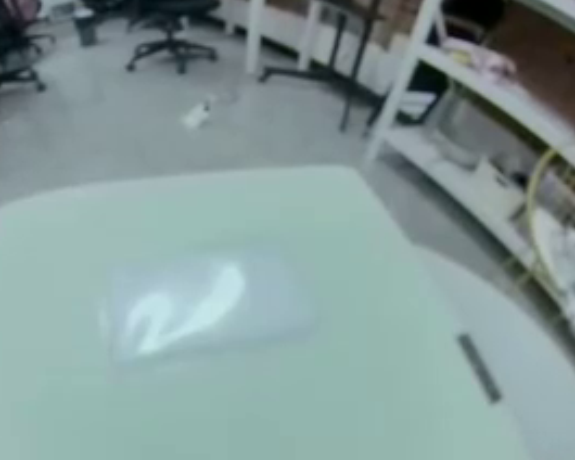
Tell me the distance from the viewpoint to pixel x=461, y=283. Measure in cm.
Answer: 27 centimetres.
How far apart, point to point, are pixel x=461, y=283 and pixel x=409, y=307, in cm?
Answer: 16 centimetres.
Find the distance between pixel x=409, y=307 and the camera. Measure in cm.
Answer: 13 centimetres.
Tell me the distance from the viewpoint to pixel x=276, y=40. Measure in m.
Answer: 2.86 metres.
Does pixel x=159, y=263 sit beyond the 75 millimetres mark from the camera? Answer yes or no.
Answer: Yes.
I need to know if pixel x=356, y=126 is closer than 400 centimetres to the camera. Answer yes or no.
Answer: Yes.
